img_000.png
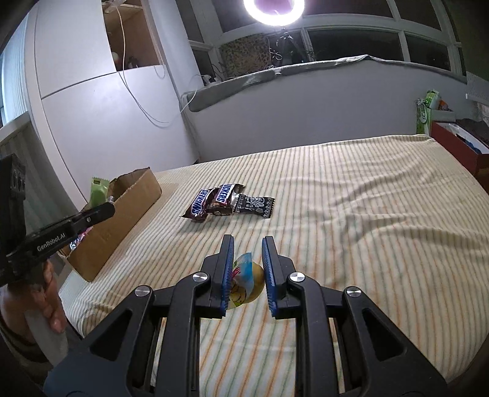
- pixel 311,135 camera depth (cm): 73
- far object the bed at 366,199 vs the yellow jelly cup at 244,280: bed
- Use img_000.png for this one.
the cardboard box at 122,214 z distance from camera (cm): 27
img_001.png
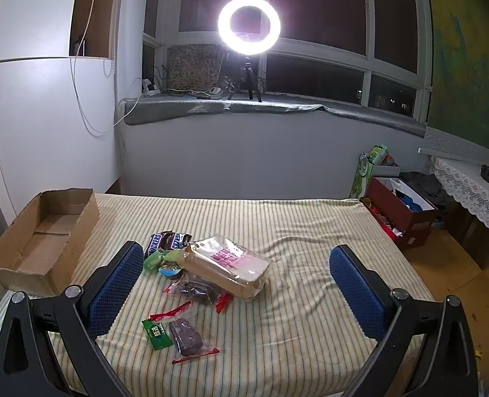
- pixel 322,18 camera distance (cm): 119
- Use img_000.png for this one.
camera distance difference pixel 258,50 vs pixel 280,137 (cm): 30
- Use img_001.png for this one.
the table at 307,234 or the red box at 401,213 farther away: red box
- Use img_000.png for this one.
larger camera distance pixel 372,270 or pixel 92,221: pixel 92,221
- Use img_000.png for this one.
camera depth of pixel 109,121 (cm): 44
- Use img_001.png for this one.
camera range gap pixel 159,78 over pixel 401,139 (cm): 38
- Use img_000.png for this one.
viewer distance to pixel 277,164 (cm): 33
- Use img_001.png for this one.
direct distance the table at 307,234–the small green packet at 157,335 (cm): 32
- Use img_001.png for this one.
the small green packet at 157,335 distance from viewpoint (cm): 22
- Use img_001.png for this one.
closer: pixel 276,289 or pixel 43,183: pixel 276,289
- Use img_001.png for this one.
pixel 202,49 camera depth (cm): 122
